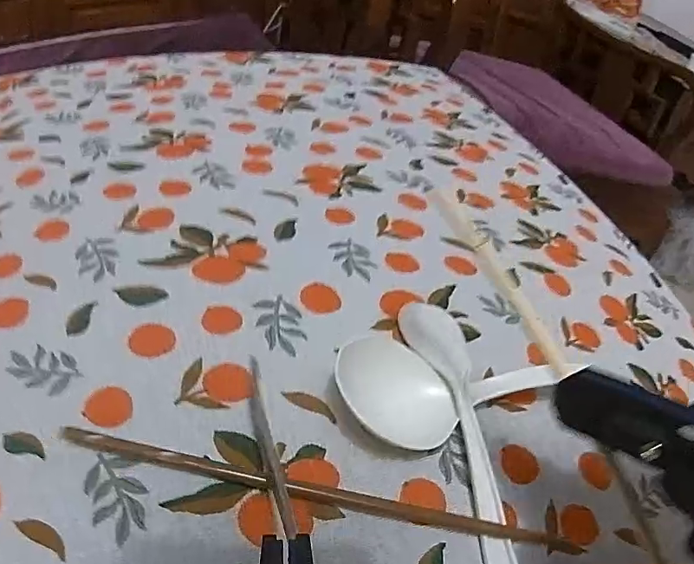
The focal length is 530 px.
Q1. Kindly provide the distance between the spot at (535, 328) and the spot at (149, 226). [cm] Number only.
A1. 22.8

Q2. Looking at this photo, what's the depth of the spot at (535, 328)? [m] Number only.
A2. 0.297

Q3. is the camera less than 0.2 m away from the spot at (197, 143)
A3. no

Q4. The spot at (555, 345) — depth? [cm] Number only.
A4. 29.1

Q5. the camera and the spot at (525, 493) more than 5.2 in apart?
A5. yes

